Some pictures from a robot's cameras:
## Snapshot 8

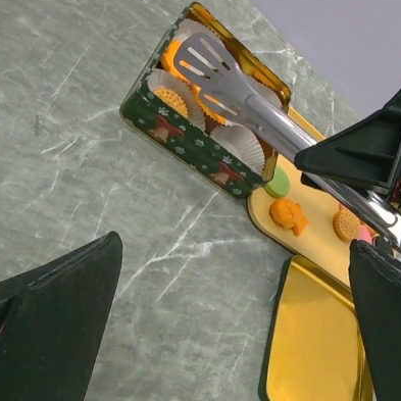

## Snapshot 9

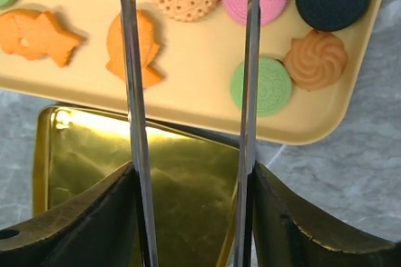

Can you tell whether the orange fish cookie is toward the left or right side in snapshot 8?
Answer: right
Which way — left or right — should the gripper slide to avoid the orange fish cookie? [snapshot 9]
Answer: right
